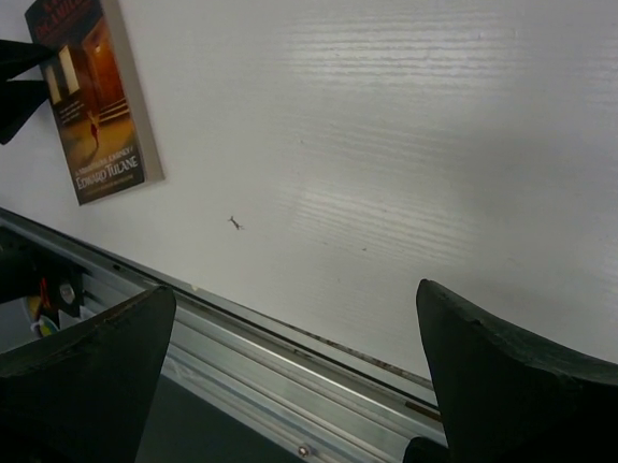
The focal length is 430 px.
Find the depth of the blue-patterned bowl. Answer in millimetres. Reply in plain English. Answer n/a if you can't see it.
n/a
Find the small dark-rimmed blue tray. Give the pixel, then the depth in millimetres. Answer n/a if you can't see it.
n/a
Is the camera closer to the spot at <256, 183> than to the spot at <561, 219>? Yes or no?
no
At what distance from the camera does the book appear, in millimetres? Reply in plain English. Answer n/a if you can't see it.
Looks like 391 mm.
